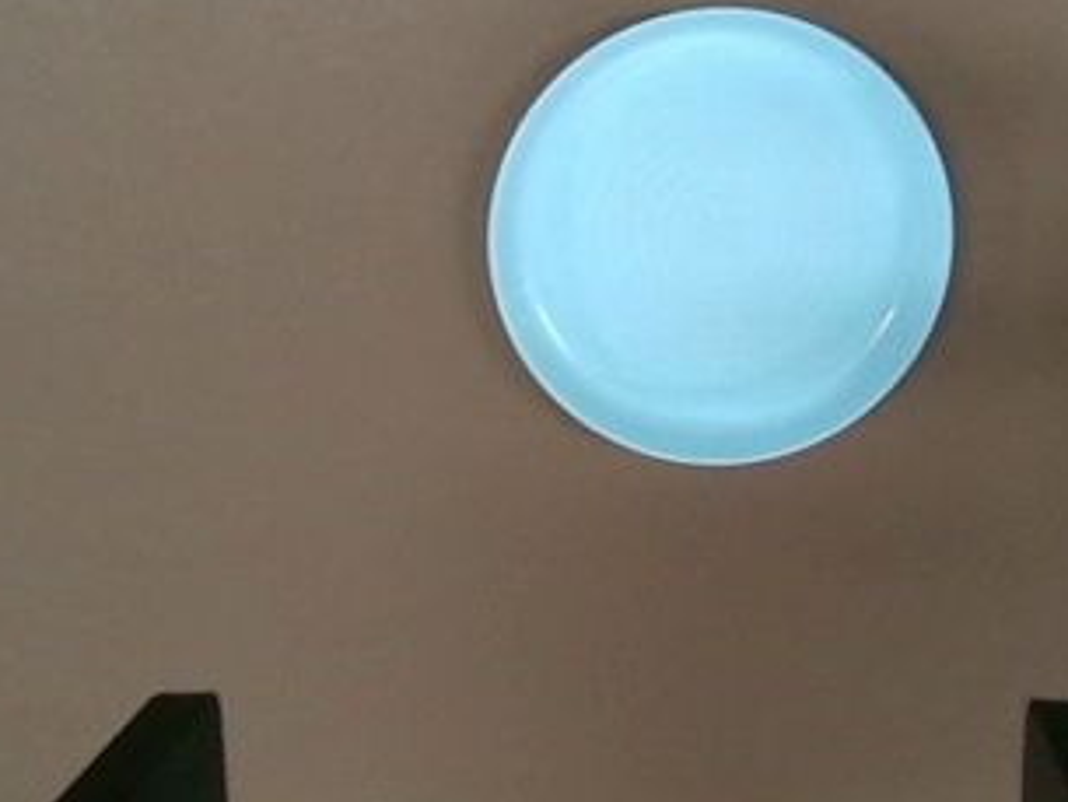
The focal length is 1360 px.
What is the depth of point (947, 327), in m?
0.578
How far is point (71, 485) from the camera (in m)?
0.563
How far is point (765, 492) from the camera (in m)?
0.587
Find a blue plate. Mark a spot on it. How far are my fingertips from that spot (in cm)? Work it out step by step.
Where the fingertips would meet: pixel (622, 777), depth ≈ 16.4 cm
Blue plate: pixel (723, 204), depth ≈ 55.7 cm
Forward = object depth - fingertip depth = 55.7 - 16.4 = 39.3 cm
Right of the fingertips ≈ 1.7 cm
Down from the fingertips ≈ -8.6 cm
Total distance = sqrt(forward^2 + right^2 + down^2) = sqrt(39.3^2 + 1.7^2 + (-8.6)^2) = 40.3 cm
